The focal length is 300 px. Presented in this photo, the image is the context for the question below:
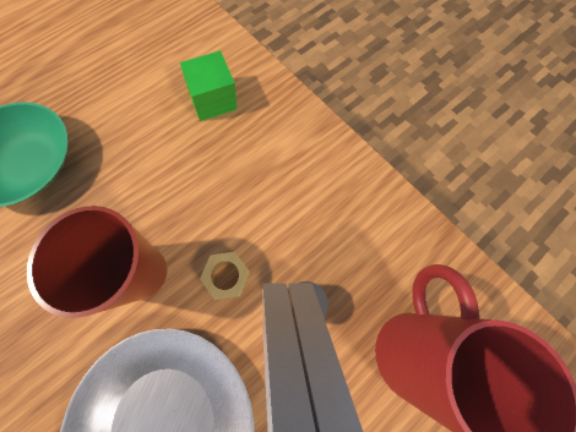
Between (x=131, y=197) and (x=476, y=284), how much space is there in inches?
13.54

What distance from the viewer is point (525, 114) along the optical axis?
3.937 ft

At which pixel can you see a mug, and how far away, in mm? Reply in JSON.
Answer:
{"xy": [487, 378], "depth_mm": 257}

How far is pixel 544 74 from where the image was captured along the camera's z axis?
126.1cm

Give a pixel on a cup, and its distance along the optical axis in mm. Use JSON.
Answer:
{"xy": [92, 263], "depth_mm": 233}

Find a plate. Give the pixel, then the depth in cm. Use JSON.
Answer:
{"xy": [158, 415], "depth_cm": 25.1}

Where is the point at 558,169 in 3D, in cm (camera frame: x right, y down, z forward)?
(90.5, -16.9, 115.1)

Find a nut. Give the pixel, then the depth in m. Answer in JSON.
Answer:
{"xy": [213, 264], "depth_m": 0.269}

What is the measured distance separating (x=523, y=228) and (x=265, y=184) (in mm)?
1080

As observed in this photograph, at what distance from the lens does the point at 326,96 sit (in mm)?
1135

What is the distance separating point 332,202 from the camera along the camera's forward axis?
1.047 feet

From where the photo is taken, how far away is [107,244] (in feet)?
0.785

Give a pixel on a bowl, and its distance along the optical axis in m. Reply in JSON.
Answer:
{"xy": [7, 154], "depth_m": 0.287}

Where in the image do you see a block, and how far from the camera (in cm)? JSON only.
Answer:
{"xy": [210, 85], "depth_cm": 28.8}

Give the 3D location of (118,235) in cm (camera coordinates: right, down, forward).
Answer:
(-14.0, 1.6, 23.6)

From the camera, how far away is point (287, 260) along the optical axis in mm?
299

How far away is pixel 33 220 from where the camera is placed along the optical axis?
0.912ft

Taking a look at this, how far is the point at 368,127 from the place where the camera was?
43.98 inches

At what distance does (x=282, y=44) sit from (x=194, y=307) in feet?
3.918
